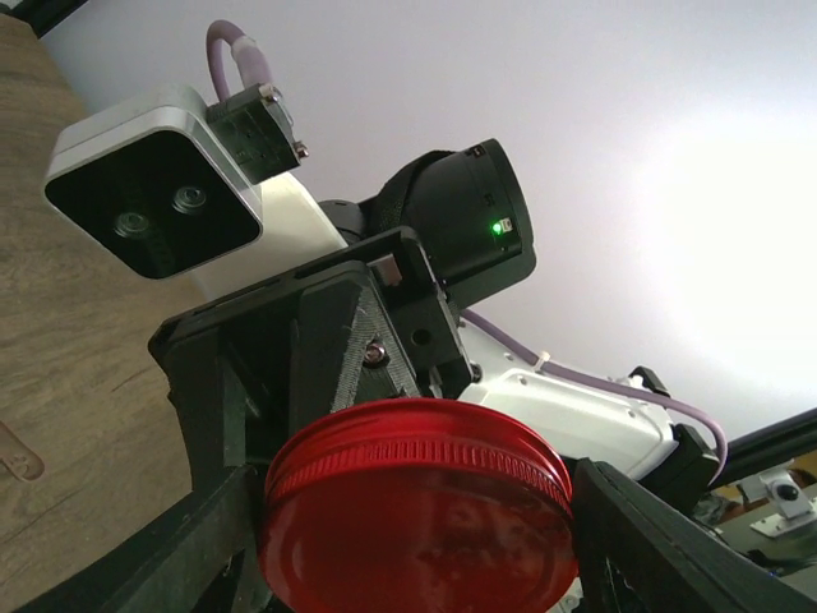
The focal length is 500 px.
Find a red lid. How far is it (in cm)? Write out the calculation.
Location: (412, 505)
Opposite edges: (267, 505), (568, 505)
Span in the image = 568 - 267 = 301 px
Physical span ≈ 5.1 cm
Depth = focal length × physical span / span in the image = 500 × 5.1 / 301 = 8.5 cm
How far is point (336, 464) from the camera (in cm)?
8.1
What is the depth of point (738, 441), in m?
0.730
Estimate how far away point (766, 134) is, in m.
0.632
